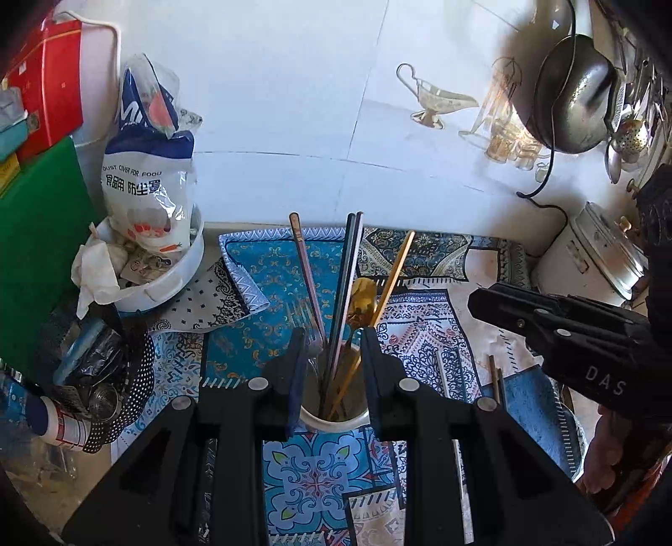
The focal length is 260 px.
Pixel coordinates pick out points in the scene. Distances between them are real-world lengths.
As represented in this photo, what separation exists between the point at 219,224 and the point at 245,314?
16.4cm

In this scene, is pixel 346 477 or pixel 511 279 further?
pixel 511 279

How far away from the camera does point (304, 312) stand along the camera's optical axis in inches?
14.67

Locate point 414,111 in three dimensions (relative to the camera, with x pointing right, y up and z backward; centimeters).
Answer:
(10.5, 21.5, -29.2)

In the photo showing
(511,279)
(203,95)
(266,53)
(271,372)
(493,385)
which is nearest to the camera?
(271,372)

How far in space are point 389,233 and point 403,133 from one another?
0.568 feet

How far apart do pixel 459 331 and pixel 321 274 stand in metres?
0.256

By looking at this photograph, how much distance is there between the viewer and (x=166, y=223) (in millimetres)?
240

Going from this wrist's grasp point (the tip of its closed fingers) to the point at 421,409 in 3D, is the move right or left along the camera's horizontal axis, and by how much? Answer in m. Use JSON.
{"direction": "right", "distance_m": 0.026}

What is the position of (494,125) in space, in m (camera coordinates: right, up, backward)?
(0.245, 0.226, -0.300)

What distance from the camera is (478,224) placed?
0.461 m

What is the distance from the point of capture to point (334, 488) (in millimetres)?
219

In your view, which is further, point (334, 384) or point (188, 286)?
point (188, 286)

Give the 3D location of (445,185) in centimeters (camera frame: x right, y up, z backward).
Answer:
(18.2, 14.2, -38.8)

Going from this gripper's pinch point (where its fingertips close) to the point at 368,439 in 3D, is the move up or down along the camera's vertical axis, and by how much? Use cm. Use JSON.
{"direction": "down", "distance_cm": 17.4}

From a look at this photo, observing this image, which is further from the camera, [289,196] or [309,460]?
[289,196]

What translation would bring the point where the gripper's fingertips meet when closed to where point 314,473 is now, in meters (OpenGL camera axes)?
(-0.025, -0.198, -0.098)

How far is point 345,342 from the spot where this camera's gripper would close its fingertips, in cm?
12.6

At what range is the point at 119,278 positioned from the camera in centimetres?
25.8

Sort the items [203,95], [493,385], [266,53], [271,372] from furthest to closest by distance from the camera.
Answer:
[493,385]
[203,95]
[266,53]
[271,372]

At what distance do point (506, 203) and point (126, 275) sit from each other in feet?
2.148

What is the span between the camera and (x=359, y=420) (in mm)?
201

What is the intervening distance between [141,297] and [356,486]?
0.332 metres

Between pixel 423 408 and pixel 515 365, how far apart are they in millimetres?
453

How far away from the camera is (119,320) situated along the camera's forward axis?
0.220m

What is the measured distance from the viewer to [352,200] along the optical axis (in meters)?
0.402

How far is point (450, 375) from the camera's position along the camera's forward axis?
1.129 feet
